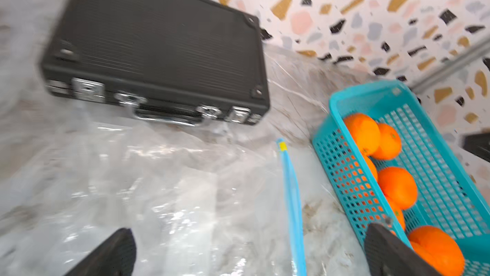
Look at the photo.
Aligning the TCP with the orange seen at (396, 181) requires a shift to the right.
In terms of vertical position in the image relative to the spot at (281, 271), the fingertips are further up.
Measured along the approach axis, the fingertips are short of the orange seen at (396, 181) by 248 millimetres.
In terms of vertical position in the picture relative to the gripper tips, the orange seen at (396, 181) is further up.
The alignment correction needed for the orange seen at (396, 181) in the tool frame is 258 millimetres right and 209 millimetres down.
